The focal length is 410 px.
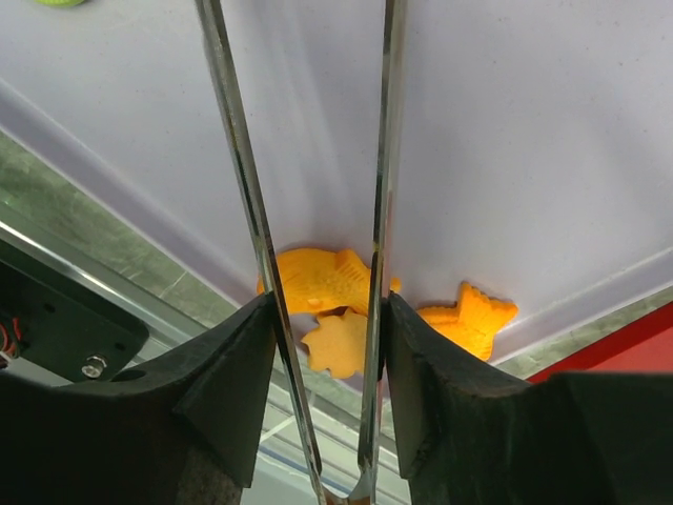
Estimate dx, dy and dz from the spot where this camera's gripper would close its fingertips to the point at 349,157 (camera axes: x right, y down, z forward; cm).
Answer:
(0.7, -5.5, 1.2)

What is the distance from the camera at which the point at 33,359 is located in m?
0.239

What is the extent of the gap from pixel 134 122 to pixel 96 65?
2.2 centimetres

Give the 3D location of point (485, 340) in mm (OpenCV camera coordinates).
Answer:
(66, 42, 194)

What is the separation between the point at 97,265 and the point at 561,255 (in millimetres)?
222

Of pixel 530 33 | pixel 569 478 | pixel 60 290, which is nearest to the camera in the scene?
pixel 569 478

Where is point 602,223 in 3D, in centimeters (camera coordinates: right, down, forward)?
(10.6, -1.1, 17.0)

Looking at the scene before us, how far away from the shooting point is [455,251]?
0.183 metres

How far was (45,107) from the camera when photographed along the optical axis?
158 mm

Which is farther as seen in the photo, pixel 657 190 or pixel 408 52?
pixel 657 190

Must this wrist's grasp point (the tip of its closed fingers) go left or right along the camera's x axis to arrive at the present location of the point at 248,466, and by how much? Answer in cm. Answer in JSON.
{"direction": "left", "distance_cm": 2.0}

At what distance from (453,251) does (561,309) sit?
62 millimetres

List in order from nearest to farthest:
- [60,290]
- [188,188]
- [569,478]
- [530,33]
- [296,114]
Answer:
[569,478] < [530,33] < [296,114] < [188,188] < [60,290]

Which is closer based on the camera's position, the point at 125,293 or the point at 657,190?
the point at 657,190

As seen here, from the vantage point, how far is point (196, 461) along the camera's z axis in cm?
7.3

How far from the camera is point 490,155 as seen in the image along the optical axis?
15.6 cm

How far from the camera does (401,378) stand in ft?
0.341

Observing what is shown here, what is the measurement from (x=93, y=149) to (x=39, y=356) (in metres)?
0.144

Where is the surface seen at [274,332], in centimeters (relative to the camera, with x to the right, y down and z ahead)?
(-2.5, 2.9, 14.6)

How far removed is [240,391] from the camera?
102mm

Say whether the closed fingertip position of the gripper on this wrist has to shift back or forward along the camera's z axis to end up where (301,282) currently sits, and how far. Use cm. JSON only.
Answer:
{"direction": "forward", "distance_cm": 2.9}

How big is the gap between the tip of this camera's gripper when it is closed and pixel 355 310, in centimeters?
4.7

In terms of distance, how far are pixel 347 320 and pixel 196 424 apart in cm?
12.6

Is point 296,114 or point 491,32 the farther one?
point 296,114

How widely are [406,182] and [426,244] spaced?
0.032m

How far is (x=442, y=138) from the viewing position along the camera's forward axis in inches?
6.06

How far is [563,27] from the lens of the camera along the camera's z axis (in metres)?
0.130
